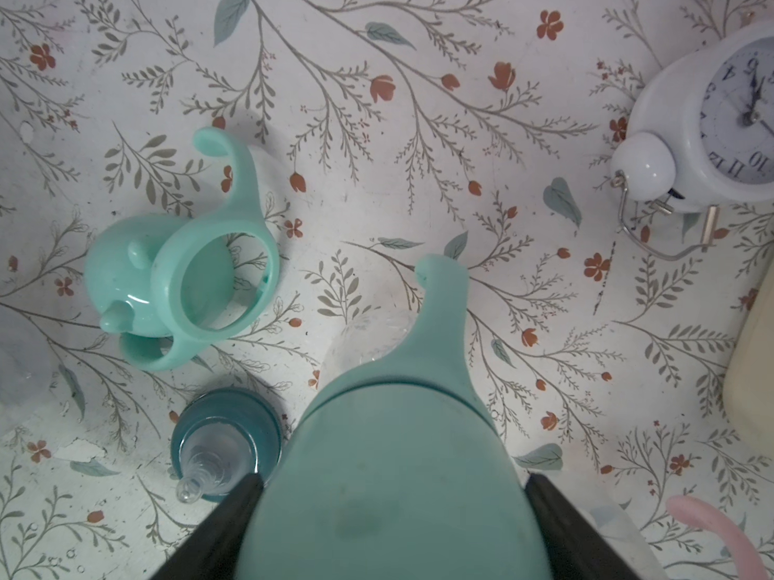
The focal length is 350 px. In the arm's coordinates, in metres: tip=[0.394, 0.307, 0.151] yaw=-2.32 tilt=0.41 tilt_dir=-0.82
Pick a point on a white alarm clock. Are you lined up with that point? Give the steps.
White alarm clock: pixel (739, 116)
Spot straight below the gripper: (390, 367)
Offset right in the picture ≈ 0.184 m
Offset up in the picture ≈ 0.136 m
Picture right, in the arm's axes = (cos(yaw), sin(yaw)) = (cos(-2.32), sin(-2.32)) = (-0.681, -0.732)
Picture up, in the arm's axes = (-sin(yaw), cos(yaw)) = (0.732, -0.681)
Move = offset right × picture right + offset up × picture up = 0.184 × (-0.681, -0.732) + 0.136 × (0.732, -0.681) = (-0.026, -0.227) m
Target = tip + move = (0.394, 0.307) + (-0.026, -0.227) = (0.368, 0.080) m
Length of the move = √((-0.026)² + (-0.227)²) = 0.228 m
Lined up (within 0.02 m)? 0.228 ≥ 0.02, so no
